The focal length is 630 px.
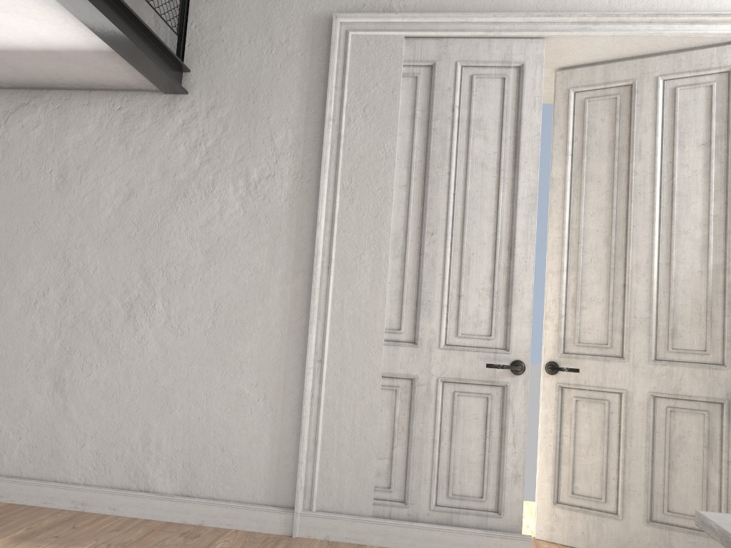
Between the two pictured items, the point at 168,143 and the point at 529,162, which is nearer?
the point at 529,162

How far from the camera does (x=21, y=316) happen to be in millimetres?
3766

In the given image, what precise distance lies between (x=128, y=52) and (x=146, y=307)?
1390 millimetres

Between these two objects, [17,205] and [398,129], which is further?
[17,205]

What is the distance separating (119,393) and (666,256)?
317cm

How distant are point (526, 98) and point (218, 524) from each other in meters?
2.89

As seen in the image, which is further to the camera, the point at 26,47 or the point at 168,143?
the point at 168,143

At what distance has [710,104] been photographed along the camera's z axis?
11.3 feet

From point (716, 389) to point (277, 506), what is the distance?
2397 mm

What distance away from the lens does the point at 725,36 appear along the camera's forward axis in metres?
3.37

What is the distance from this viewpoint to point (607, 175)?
3691 mm

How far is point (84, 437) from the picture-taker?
364cm

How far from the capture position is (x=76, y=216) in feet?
12.4

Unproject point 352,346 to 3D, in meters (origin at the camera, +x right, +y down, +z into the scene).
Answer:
(-0.07, 0.37, 3.48)

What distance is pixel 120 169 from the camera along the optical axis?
3772 millimetres

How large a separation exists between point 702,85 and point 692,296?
1.16 metres

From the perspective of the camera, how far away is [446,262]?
347 centimetres

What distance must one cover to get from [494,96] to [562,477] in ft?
7.23

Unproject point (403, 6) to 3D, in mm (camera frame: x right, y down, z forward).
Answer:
(219, -1566, 3634)

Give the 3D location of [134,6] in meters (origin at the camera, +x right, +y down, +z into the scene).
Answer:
(-1.41, -1.67, 3.86)

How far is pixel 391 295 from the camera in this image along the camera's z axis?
3521 mm
